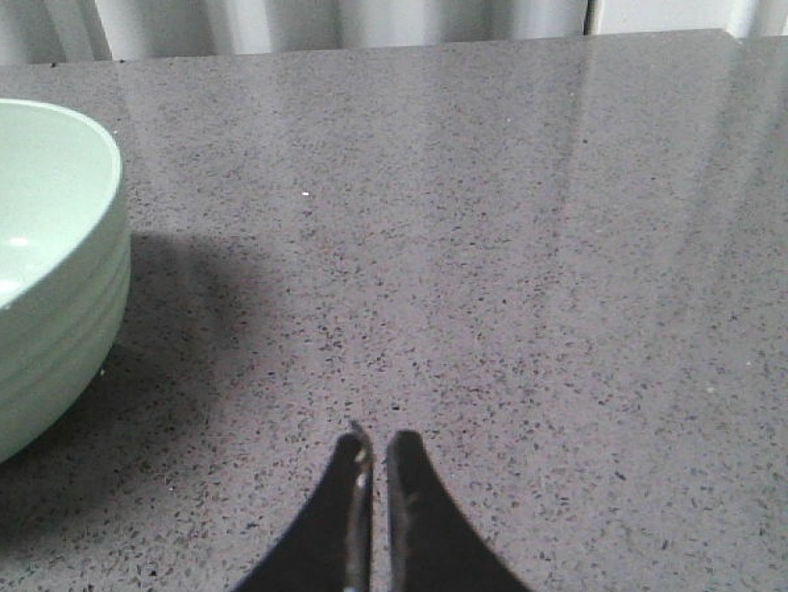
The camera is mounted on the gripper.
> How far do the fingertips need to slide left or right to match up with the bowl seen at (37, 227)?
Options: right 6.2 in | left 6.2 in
left 6.2 in
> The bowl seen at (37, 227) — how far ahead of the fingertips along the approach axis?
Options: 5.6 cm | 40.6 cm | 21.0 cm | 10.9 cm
21.0 cm
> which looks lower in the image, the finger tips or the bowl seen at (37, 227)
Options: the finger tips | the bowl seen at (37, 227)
the finger tips
